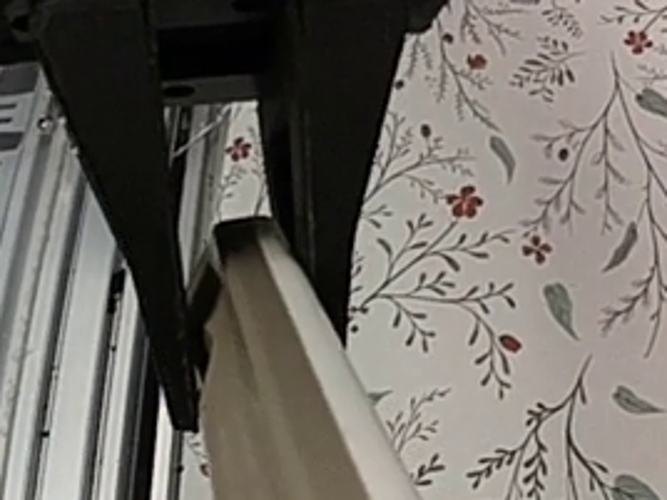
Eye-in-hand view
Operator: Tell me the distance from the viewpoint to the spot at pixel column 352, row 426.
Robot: 97 mm
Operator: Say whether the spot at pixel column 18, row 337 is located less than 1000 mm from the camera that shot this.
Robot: yes
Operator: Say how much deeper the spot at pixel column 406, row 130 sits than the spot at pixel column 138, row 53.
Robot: 338 mm
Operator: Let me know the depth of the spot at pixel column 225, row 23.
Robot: 154 mm
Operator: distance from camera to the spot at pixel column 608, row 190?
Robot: 443 mm
